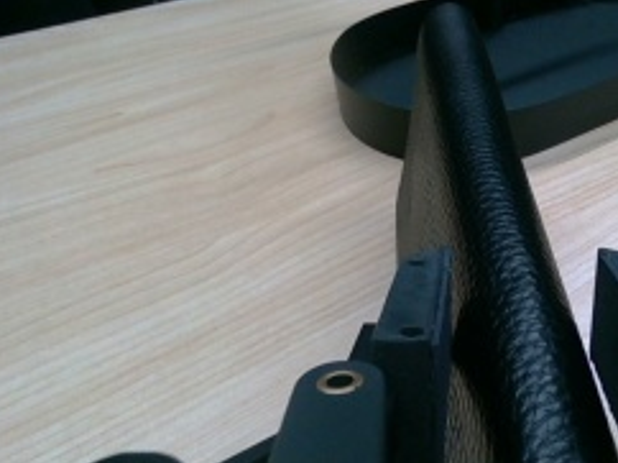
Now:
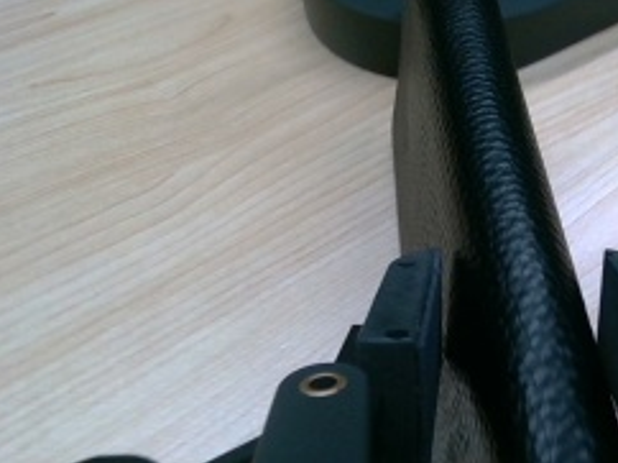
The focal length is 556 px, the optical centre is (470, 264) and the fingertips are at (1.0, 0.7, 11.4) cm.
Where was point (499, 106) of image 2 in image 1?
[494, 151]
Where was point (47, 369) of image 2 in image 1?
[84, 413]
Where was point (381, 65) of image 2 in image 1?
[398, 147]
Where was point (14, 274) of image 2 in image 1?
[62, 328]
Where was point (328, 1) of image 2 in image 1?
[359, 96]
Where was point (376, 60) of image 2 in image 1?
[400, 146]
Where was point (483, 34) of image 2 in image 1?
[482, 100]
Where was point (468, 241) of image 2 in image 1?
[469, 271]
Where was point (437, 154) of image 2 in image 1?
[440, 193]
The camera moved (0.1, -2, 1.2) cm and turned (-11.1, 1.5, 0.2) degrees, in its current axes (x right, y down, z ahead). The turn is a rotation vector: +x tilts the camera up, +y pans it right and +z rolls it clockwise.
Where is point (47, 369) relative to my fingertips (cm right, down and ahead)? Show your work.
Match in image 1: (84, 413)
Lens distortion: small
With the camera's turn undone = (84, 413) rotated by (11.1, -1.5, -0.2) degrees = (75, 305)
Shift in y = 305 - 369 = -64 px
Pixels from centre = 305 - 264 = 41 px
Depth = (focal length × move down - pixels from centre × move ahead) / shift = (556 × (-2) - 41 × 1.2) / (-64) = (-1112 - 49.2) / (-64) = -1161.2 / (-64) = 18.1 cm
Right of the camera ≈ -13.9 cm
Down from the camera ≈ 3.5 cm
Offset = (right, down, depth) - fingertips = (-13.9, 3.5, 18.1) - (1.0, 0.7, 11.4) = (-14.9, 2.8, 6.7) cm
Between the fingers? no
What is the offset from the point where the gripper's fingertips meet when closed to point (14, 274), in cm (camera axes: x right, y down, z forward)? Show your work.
Match in image 1: (62, 328)
Lens distortion: small
With the camera's turn undone = (62, 328) rotated by (11.1, -1.5, -0.2) degrees = (41, 222)
Shift in y = 222 - 274 = -52 px
Pixels from centre = 222 - 264 = -42 px
Depth = (focal length × move down - pixels from centre × move ahead) / shift = (556 × (-2) - (-42) × 1.2) / (-52) = (-1112 - (-50.4)) / (-52) = -1061.6 / (-52) = 20.4 cm
Right of the camera ≈ -16.9 cm
Down from the camera ≈ 0.4 cm
Offset = (right, down, depth) - fingertips = (-16.9, 0.4, 20.4) - (1.0, 0.7, 11.4) = (-17.9, -0.3, 9.0) cm
Between the fingers? no
